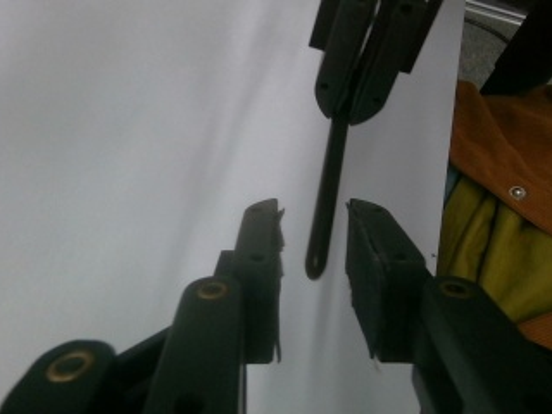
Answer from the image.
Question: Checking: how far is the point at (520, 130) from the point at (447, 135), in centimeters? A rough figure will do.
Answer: I get 11cm.

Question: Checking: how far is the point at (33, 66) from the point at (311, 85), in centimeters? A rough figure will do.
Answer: I get 15cm.

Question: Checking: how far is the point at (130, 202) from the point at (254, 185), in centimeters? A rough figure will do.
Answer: I get 6cm.

